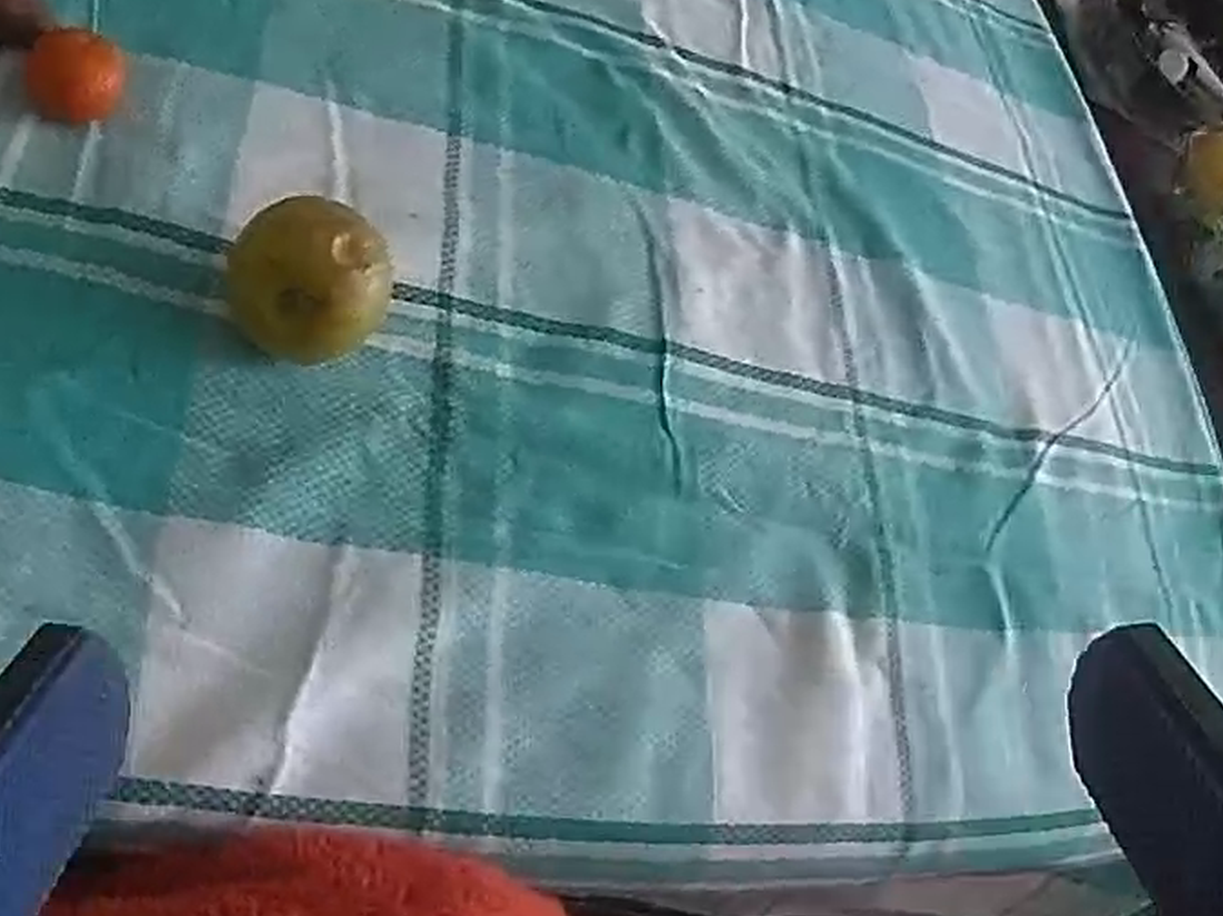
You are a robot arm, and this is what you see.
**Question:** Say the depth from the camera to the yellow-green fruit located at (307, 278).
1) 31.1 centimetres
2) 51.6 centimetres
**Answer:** 1

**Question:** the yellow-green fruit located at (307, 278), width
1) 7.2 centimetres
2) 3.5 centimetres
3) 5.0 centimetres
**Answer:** 3

